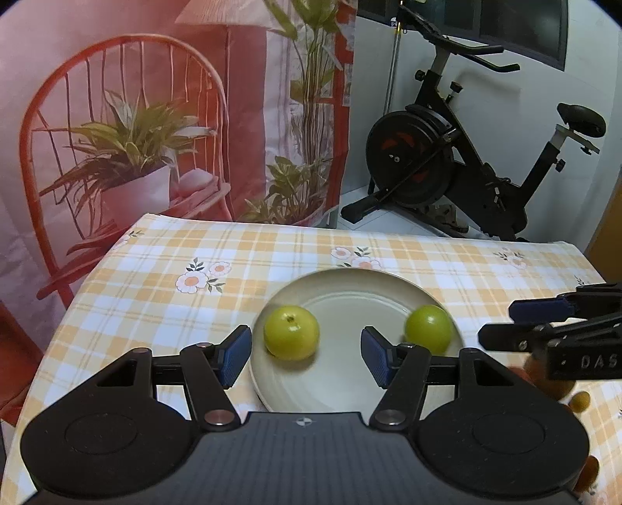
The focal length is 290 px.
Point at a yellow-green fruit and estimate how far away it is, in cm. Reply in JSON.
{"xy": [290, 330], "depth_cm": 23.1}
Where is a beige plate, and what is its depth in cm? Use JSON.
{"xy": [348, 300], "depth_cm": 30.2}
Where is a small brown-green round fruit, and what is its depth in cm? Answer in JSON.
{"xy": [536, 374], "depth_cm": 19.2}
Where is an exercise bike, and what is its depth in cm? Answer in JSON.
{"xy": [413, 167], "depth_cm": 123.0}
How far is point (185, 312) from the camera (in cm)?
29.0
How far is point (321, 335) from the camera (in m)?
0.270
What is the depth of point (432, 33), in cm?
74.0
